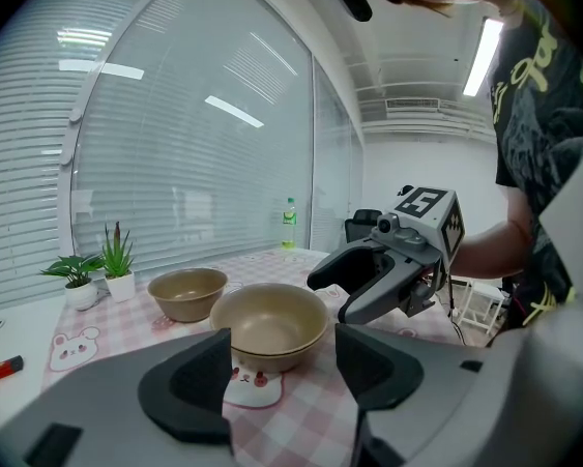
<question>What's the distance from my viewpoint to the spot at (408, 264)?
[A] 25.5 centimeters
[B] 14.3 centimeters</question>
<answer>B</answer>
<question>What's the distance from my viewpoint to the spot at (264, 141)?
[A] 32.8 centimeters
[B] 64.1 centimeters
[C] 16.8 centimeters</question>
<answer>B</answer>
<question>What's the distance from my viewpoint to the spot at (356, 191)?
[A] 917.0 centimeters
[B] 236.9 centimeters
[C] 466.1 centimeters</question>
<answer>B</answer>
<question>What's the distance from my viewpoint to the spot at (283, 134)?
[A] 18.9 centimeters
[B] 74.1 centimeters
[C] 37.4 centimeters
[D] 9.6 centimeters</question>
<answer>B</answer>
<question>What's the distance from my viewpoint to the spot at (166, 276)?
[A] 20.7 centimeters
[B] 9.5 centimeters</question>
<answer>A</answer>
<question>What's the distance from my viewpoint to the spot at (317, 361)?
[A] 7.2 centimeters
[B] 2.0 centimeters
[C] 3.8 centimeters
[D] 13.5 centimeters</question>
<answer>D</answer>
